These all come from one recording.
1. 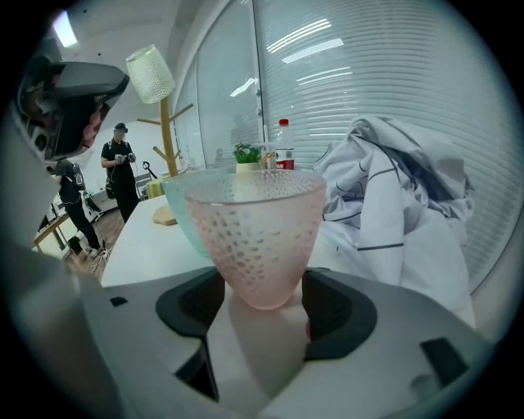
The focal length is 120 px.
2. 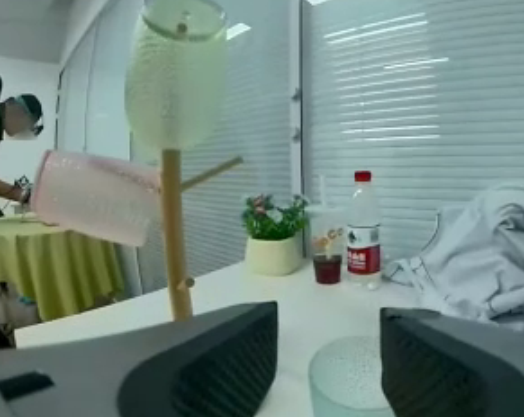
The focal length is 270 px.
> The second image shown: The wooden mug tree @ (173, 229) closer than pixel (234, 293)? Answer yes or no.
yes
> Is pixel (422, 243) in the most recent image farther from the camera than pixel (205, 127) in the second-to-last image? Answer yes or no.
no
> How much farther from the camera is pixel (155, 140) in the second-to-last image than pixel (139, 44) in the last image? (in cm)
255.3 cm
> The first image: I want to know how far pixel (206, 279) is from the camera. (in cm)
approx. 6.5 cm
